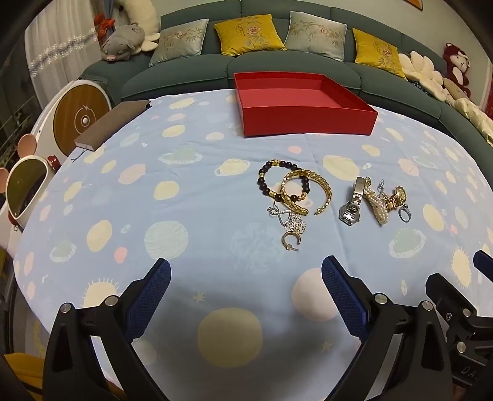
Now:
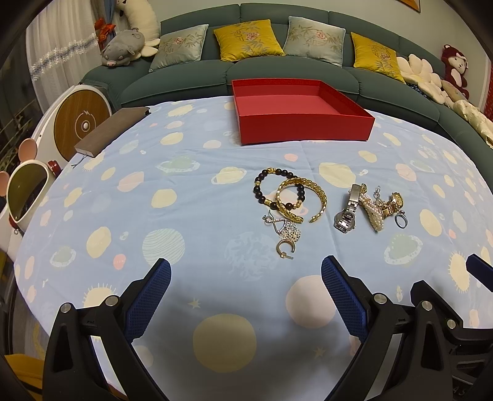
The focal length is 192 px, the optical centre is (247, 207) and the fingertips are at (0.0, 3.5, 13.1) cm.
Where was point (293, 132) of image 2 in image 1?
[297, 125]
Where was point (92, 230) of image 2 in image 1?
[92, 223]
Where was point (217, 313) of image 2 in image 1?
[223, 306]
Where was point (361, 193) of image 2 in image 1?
[365, 186]
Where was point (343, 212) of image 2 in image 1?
[348, 205]
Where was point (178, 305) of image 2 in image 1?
[182, 299]
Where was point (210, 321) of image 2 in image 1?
[216, 315]
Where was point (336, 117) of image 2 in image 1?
[339, 111]
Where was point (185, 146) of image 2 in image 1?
[188, 138]
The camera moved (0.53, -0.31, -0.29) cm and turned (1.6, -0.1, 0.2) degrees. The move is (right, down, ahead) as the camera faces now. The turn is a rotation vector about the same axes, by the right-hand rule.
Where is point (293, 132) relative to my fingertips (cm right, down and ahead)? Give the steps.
In image 1: (297, 125)
Lens distortion: small
With the camera's turn undone = (297, 125) rotated by (-1.6, 0.1, -0.2) degrees = (297, 131)
Parallax in x = 297 - 293 = 4 px, too small to triangulate
Depth by eye: about 27.4 cm
Right of the camera: about 7.1 cm
Down from the camera: about -11.5 cm
From the fingertips = (right, down, depth) - fingertips = (7.1, -11.5, 27.4) - (0.0, 3.5, 13.1) = (7.1, -15.0, 14.3) cm
Between the fingers? no
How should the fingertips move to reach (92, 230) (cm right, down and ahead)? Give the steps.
In image 1: (92, 223)
Lens distortion: too large to triangulate
Depth by eye: about 19.5 cm
Right of the camera: about -21.0 cm
Down from the camera: about 3.1 cm
From the fingertips = (right, down, depth) - fingertips = (-21.0, 3.1, 19.5) - (0.0, 3.5, 13.1) = (-21.0, -0.4, 6.4) cm
Between the fingers? no
